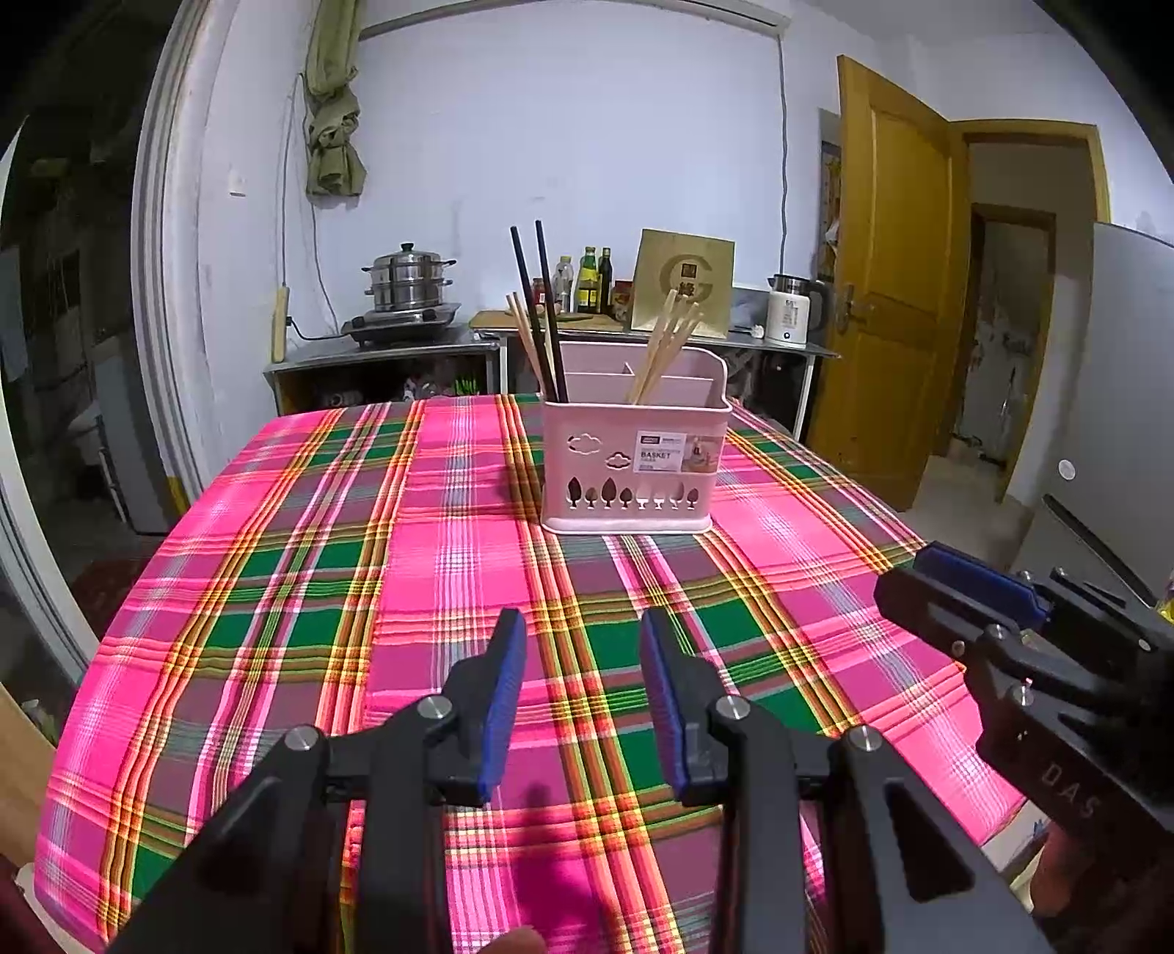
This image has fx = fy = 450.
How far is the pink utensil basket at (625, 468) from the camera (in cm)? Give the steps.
Actual size ≈ 13.8 cm
Opposite edges: (543, 437), (724, 439)
Apparent size = √((724 − 543)² + (439 − 437)²) = 181 px
Distance from the camera = focal length × actual size / apparent size = 450 × 13.8 / 181 = 34.3 cm
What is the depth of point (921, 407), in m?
1.558
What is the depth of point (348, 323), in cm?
111.6
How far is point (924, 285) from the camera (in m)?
1.260
